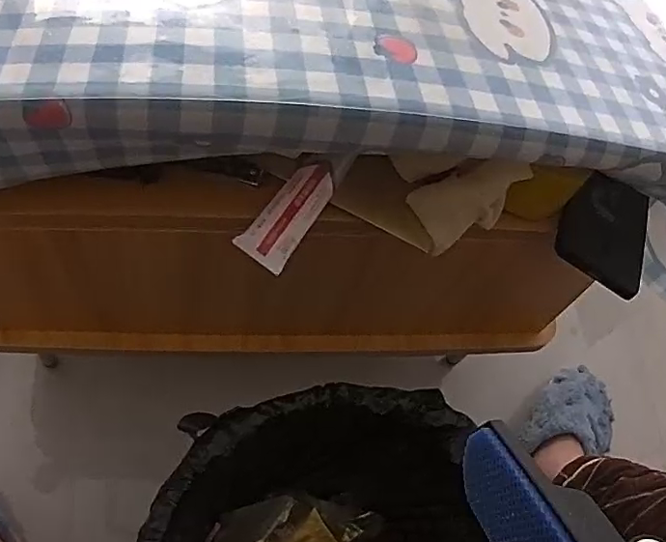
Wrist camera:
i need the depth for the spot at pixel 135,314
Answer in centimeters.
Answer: ~47.4 cm
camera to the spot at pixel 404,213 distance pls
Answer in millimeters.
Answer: ~393 mm
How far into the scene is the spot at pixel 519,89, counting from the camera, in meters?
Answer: ~0.316 m
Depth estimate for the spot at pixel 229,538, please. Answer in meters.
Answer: ~0.454 m
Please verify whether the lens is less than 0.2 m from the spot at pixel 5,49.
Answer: No
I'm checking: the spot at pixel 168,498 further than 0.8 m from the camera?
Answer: No
